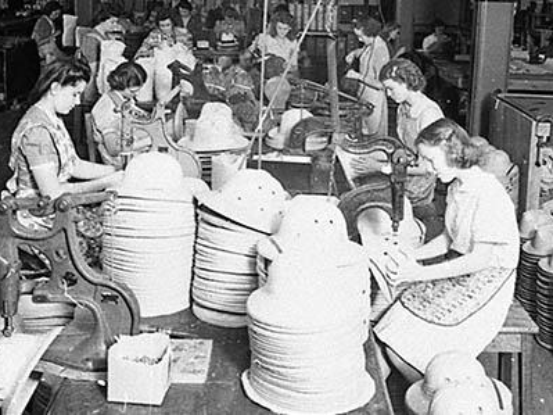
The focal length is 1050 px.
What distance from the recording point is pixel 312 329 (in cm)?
207

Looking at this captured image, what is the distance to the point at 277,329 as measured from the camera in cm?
208

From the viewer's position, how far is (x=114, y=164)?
529 cm

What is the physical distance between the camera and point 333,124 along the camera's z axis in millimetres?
4703

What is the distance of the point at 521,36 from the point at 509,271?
10.5 meters

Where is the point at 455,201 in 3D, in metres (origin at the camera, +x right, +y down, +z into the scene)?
(0.57, -0.02, 3.35)

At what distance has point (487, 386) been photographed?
8.56 feet

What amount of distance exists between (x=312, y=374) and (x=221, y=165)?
145 centimetres

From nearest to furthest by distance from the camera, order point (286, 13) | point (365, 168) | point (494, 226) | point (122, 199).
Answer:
point (122, 199) → point (494, 226) → point (365, 168) → point (286, 13)

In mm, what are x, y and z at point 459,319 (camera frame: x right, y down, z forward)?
(582, 357, 3339)

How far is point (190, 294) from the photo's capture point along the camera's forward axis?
2.76 meters

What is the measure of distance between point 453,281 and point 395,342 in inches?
11.6

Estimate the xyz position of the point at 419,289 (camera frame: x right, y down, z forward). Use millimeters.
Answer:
(471, 270, 3466)

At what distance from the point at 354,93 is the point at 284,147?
272 centimetres

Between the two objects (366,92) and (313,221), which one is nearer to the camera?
(313,221)

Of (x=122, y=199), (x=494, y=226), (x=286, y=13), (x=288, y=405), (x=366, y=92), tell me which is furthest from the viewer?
(x=286, y=13)

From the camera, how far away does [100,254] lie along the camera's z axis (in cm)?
301

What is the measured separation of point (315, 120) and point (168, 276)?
2475 mm

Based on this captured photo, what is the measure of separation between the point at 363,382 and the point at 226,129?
2438 mm

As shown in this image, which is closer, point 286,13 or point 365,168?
point 365,168

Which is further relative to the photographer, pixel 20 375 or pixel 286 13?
pixel 286 13

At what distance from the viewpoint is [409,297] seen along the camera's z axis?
11.3ft

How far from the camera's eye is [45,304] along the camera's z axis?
267 centimetres
